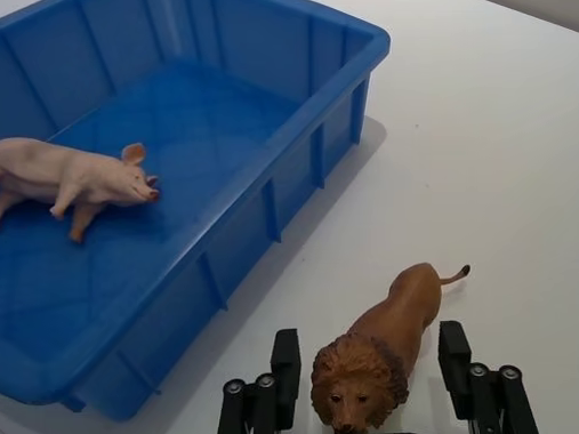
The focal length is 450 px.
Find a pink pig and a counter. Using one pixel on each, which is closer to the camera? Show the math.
Pink pig: at (63, 174), depth ≈ 22.2 cm
Counter: at (565, 182), depth ≈ 29.7 cm
Depths: 22.2 < 29.7
Closer to the camera: pink pig
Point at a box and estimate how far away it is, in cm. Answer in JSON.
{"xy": [370, 45], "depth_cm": 25.0}
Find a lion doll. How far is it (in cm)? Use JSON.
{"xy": [375, 356], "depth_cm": 14.4}
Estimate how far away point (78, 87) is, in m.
0.27
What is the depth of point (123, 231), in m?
0.24
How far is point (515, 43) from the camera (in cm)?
40.1
